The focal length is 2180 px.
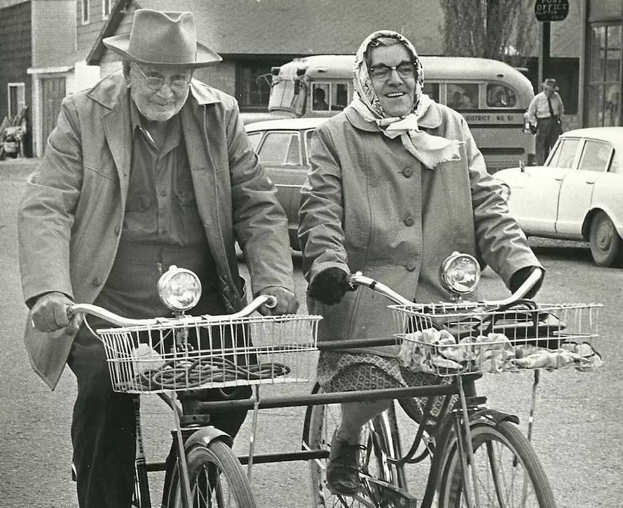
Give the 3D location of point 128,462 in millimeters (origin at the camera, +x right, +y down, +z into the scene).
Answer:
(-582, 663, 6926)

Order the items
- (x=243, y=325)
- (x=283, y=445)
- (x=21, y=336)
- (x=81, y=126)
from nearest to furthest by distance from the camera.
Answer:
(x=243, y=325) → (x=81, y=126) → (x=283, y=445) → (x=21, y=336)

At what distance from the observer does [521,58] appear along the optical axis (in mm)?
68089

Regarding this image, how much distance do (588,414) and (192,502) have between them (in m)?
6.59

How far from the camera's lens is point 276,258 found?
710cm

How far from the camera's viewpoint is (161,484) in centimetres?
1022

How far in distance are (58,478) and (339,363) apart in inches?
133

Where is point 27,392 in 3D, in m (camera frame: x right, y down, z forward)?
(-1.78, 0.87, 13.63)

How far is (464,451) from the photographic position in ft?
21.0

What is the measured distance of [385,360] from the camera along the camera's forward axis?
720 centimetres

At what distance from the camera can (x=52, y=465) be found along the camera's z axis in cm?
1078

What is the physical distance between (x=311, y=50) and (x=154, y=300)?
204 ft

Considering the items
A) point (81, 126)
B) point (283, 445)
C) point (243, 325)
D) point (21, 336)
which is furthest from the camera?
point (21, 336)

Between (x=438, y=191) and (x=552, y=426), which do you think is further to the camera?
(x=552, y=426)

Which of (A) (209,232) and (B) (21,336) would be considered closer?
(A) (209,232)

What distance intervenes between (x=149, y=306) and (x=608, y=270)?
57.3 feet

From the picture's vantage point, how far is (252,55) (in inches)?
2732

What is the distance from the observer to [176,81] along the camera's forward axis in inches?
275

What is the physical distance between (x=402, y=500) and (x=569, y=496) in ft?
7.97

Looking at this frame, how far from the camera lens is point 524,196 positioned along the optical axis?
2660cm

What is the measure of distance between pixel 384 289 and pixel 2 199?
39.5m

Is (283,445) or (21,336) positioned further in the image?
(21,336)

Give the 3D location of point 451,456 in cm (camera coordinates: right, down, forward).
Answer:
(42, 61, 653)
